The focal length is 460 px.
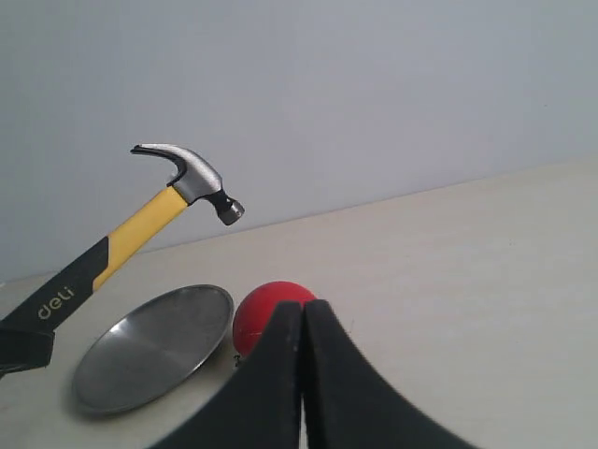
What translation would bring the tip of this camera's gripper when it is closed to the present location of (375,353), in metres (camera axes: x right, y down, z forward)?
(0.070, 0.101, 0.305)

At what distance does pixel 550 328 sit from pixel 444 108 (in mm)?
319

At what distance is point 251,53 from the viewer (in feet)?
2.037

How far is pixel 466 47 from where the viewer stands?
1.838ft

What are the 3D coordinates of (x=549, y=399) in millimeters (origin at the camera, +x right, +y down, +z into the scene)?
(178, 136, 328)

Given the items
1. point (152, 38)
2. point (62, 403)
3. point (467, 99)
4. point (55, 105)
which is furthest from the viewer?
point (55, 105)

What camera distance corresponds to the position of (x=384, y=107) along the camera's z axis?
0.619m

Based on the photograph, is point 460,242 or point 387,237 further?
point 387,237

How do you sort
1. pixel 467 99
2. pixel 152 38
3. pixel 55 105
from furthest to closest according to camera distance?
1. pixel 55 105
2. pixel 152 38
3. pixel 467 99

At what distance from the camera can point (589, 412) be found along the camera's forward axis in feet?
1.016

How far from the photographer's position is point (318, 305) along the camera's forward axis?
0.370ft

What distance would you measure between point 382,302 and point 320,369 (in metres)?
0.417

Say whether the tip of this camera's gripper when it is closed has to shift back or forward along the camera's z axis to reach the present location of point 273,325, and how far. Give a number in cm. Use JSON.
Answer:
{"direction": "back", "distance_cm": 2.0}

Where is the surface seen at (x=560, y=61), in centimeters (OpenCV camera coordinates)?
(30.8, -17.1, 54.6)

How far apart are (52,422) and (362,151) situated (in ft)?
1.642

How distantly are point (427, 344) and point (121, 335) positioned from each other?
391 millimetres

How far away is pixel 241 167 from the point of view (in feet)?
2.349

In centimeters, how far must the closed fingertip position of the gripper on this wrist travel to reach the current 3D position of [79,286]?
28.4

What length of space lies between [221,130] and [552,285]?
1.556ft

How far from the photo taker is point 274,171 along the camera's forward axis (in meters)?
0.706

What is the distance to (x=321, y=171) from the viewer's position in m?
0.689

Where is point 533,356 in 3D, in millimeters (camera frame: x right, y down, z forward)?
(185, 117, 364)

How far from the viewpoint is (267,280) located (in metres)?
0.609

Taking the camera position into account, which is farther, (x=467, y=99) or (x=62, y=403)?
(x=467, y=99)

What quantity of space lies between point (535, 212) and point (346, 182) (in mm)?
259

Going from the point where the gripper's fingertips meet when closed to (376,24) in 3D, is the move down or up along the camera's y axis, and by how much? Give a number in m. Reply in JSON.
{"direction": "up", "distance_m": 0.257}

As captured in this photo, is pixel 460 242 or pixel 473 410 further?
pixel 460 242
